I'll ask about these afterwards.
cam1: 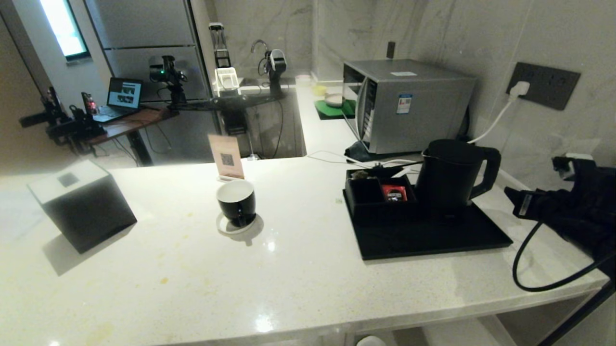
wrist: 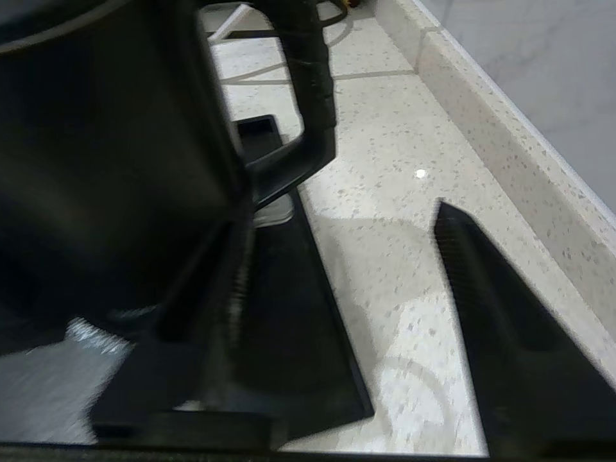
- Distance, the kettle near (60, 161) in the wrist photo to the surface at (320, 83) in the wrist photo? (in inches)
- ~4.2 in
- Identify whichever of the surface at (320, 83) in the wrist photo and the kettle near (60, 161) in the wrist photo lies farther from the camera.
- The surface at (320, 83) in the wrist photo
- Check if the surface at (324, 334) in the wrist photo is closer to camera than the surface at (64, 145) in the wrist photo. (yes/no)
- No
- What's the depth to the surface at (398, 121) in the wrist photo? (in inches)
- ~14.3 in
